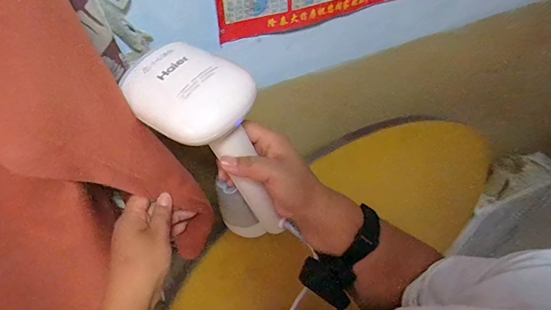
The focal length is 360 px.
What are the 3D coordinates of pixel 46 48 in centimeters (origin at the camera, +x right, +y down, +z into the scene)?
(-18.9, -8.8, 30.0)

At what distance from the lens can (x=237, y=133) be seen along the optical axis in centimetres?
38.0

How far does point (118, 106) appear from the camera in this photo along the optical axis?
0.338m

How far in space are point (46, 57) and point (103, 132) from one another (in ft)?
0.250

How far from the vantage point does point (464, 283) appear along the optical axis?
0.321 meters

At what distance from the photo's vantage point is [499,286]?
281 millimetres

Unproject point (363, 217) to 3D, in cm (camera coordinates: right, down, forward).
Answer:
(9.9, 7.1, 40.9)

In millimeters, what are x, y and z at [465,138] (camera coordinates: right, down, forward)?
(357, -31, 684)

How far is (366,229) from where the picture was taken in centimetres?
41.0

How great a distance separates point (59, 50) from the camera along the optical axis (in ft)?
0.998

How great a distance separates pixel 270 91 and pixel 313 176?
302 millimetres

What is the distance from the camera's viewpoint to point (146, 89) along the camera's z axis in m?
0.336

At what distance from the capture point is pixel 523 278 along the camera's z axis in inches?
10.78

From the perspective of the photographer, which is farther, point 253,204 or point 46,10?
point 253,204

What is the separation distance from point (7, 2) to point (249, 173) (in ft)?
0.789

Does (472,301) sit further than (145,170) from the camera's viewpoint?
No

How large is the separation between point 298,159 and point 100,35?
9.94 inches

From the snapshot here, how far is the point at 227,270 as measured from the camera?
76.6cm

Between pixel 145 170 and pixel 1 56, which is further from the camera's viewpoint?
pixel 145 170

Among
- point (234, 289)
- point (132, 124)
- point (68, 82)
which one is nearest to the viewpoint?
point (68, 82)

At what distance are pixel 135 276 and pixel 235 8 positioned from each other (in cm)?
35.3

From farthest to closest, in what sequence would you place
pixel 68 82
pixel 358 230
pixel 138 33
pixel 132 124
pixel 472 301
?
pixel 138 33 → pixel 358 230 → pixel 132 124 → pixel 68 82 → pixel 472 301

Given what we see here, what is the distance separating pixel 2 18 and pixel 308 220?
0.321 metres
